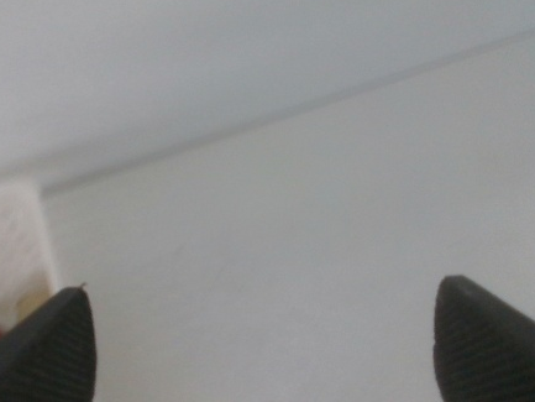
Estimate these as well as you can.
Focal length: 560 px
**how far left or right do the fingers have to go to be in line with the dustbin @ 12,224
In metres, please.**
left: 0.190

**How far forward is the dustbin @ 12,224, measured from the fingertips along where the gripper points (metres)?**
0.307

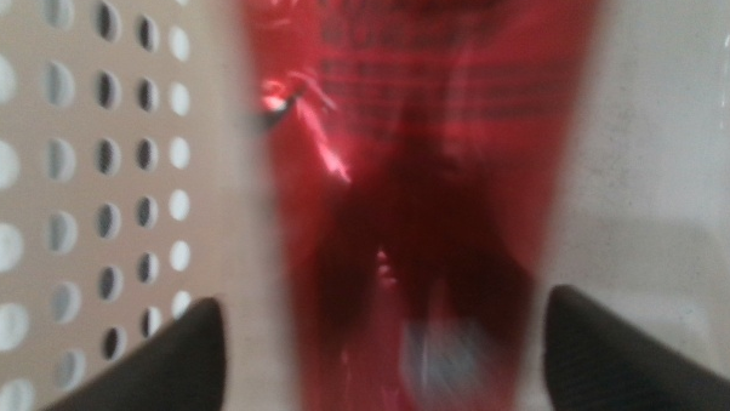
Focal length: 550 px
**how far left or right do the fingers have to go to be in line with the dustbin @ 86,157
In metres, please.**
left: 0.061

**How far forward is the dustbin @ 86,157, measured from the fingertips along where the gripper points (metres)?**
0.009

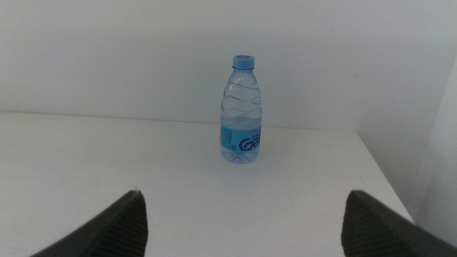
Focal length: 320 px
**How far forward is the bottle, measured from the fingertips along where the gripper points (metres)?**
0.363

